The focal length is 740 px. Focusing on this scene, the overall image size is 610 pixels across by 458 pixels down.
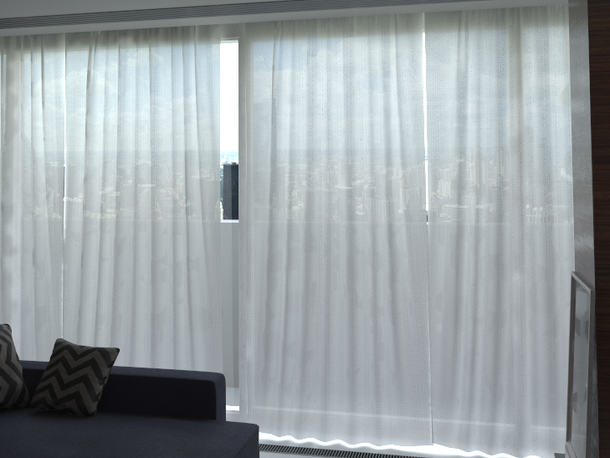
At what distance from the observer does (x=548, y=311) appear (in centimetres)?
425

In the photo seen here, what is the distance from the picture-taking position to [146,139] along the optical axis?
483cm

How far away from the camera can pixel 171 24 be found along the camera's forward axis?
4.51 m

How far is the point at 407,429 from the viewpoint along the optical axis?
450cm

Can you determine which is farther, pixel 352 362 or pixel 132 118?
pixel 132 118

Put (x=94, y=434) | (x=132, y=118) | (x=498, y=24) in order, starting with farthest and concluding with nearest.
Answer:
(x=132, y=118), (x=498, y=24), (x=94, y=434)

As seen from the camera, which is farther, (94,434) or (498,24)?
(498,24)

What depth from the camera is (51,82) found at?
493cm

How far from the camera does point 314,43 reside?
4417mm

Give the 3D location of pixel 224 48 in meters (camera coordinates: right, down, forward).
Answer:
(-0.53, -1.18, 4.74)

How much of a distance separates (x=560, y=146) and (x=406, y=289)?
121 cm

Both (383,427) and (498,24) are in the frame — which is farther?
(383,427)

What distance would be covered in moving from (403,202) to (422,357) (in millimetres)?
910

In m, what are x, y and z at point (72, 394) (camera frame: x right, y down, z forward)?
(-1.25, 0.88, 4.08)

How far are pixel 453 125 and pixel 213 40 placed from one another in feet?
5.29

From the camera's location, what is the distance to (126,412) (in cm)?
423

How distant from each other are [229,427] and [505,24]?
2.69m

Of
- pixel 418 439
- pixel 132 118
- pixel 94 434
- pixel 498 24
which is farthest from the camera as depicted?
pixel 132 118

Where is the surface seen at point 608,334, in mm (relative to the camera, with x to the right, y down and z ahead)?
(1039, 355, 2617)

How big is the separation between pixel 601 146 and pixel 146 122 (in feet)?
10.1

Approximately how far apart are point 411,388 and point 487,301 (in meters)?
0.68

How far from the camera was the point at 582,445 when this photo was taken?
2.79 meters

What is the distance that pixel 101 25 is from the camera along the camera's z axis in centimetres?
452
